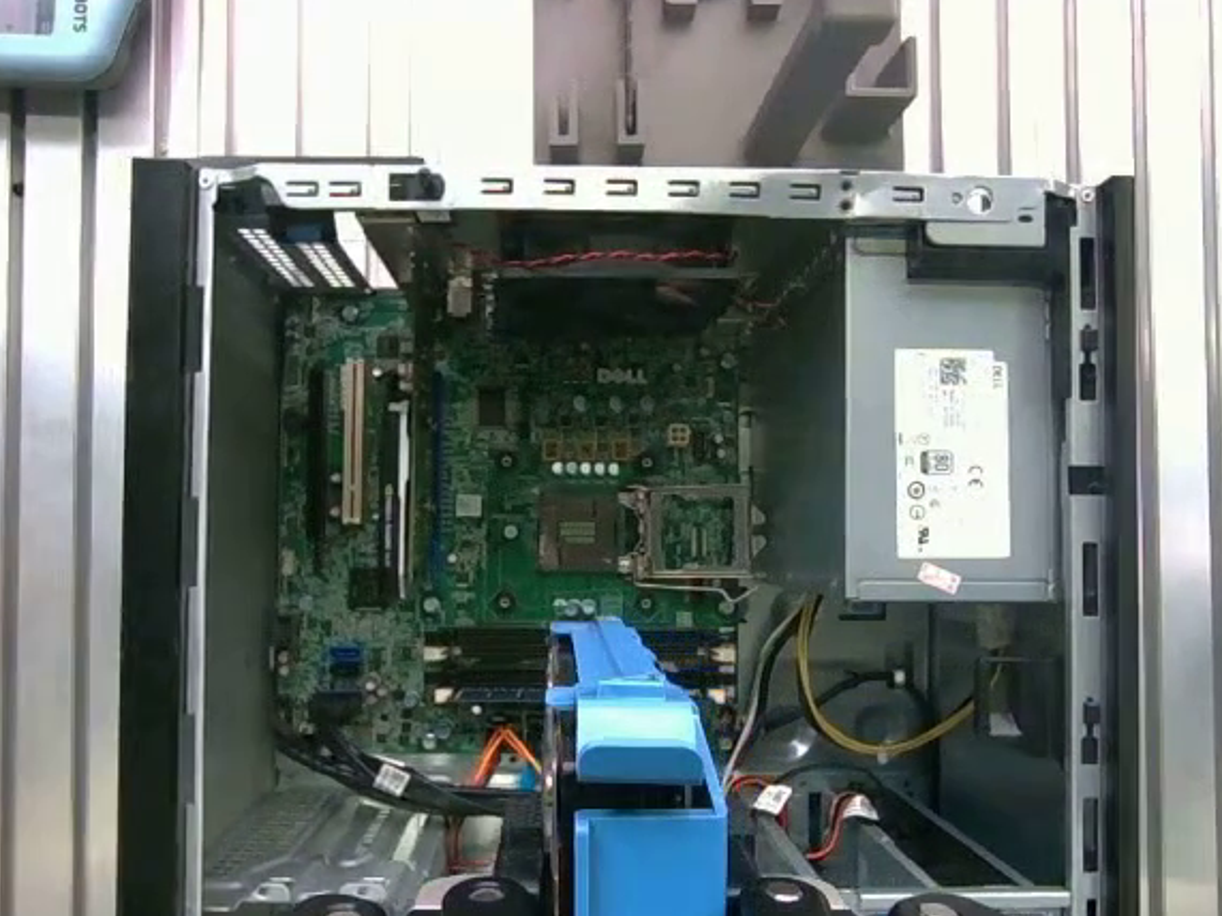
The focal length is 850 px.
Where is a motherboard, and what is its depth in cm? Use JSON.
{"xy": [491, 484], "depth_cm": 45.3}
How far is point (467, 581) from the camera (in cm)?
45.0
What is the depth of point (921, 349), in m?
0.316
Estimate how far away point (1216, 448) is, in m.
0.479
